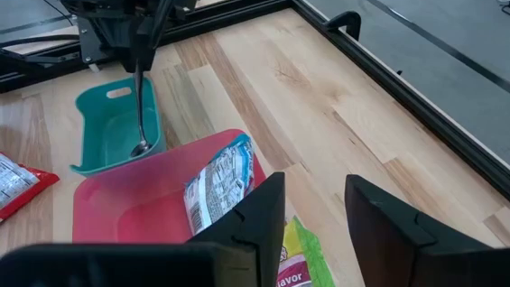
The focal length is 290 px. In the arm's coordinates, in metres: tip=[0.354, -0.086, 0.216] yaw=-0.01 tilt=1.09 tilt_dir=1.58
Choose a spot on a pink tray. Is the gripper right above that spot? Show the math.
Pink tray: pixel (129, 205)
Going straight down, the gripper lands at: (310, 285)
Offset right in the picture ≈ -0.210 m
Offset up in the picture ≈ 0.114 m
Picture right, in the arm's axes = (cos(yaw), sin(yaw)) = (cos(-0.01), sin(-0.01)) = (1.000, -0.010)
Picture up, in the arm's axes = (-sin(yaw), cos(yaw)) = (0.010, 1.000)
Move = offset right × picture right + offset up × picture up = -0.210 × (1.000, -0.010) + 0.114 × (0.010, 1.000) = (-0.209, 0.116) m
New position = tip + move = (0.354, -0.086) + (-0.209, 0.116) = (0.145, 0.030) m
Distance to move = √((-0.209)² + 0.116²) = 0.239 m
Lined up (within 0.02 m)? 0.239 ≥ 0.02, so no
